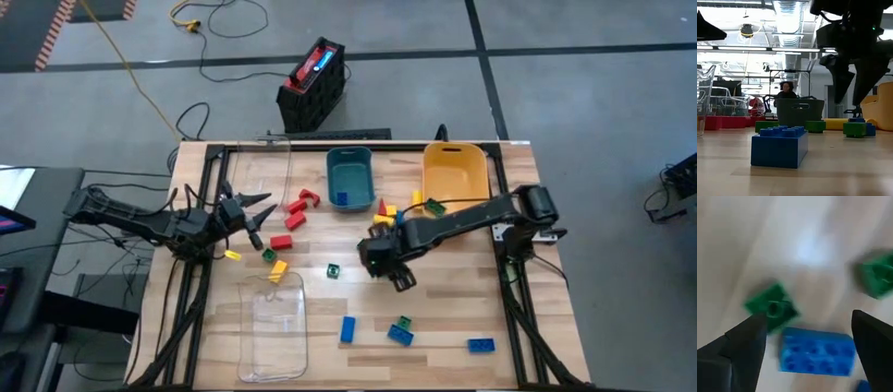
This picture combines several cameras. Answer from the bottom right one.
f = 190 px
> Which way is the green block at (772, 307), left or right of the gripper jaws?
left
> Follow the gripper's pointing line: does it get within 1.2 inches of the blue block at (817, 350)?
no
> Looking down the gripper's axis, how far ahead of the tips is the green block at (772, 307) (inches)?
1.4
> how far forward along the approach axis is the blue block at (817, 350) relative to the finger tips
(in inches)
1.3
